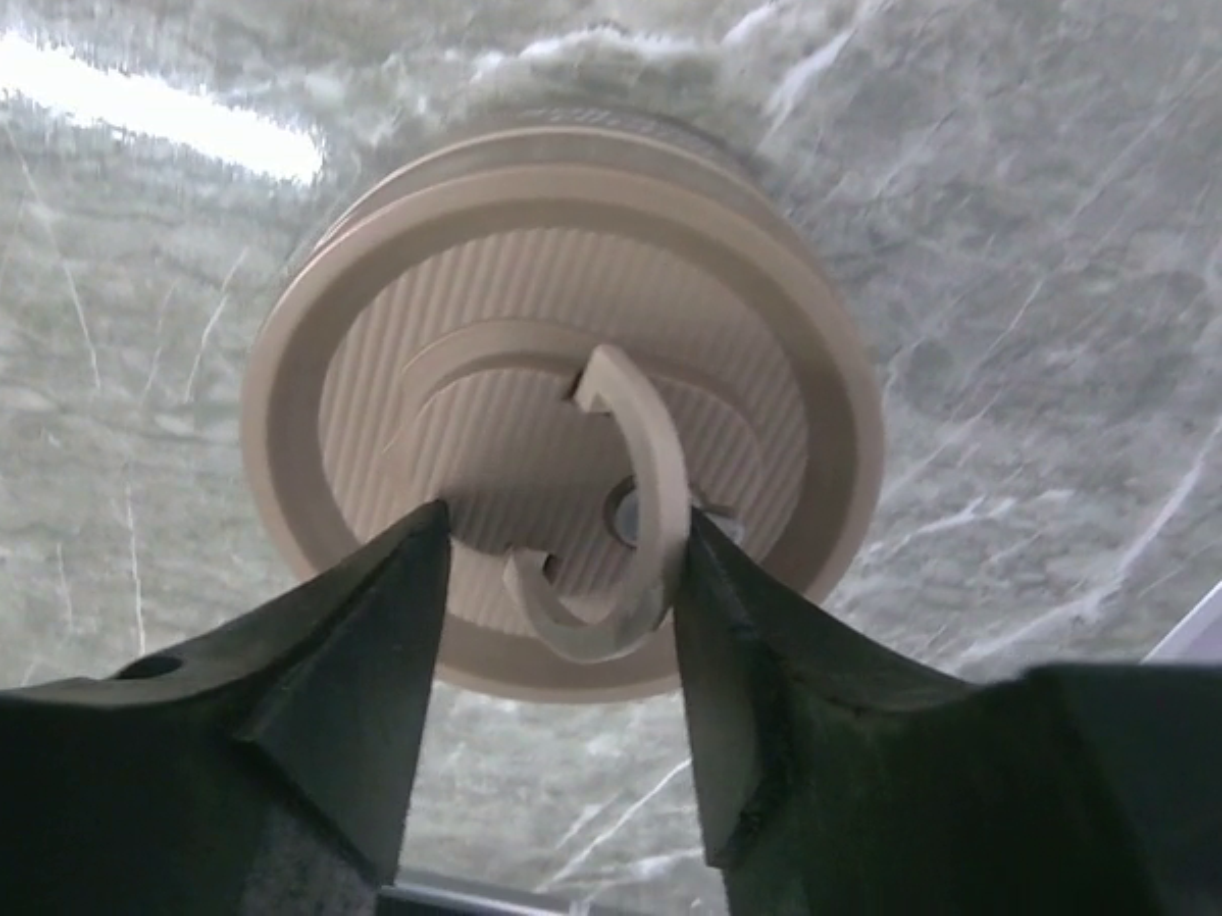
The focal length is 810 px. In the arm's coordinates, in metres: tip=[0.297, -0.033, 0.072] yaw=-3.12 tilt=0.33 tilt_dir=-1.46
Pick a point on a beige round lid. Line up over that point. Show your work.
Beige round lid: at (529, 345)
Going straight down, the gripper lands at: (556, 521)
Gap right in the picture: about -0.004 m
Gap up in the picture: about 0.035 m
Picture right, in the arm's axes = (cos(yaw), sin(yaw)) = (cos(-3.12), sin(-3.12)) = (-1.000, -0.022)
Picture up, in the arm's axes = (-sin(yaw), cos(yaw)) = (0.022, -1.000)
Move = gap right * picture right + gap up * picture up = -0.004 * (-1.000, -0.022) + 0.035 * (0.022, -1.000) = (0.005, -0.035) m
Goal = tip + move = (0.297, -0.033) + (0.005, -0.035) = (0.302, -0.068) m
Length of the move = sqrt(0.005^2 + (-0.035)^2) = 0.035 m
Already lined up (within 0.02 m)? 0.035 >= 0.02, so no
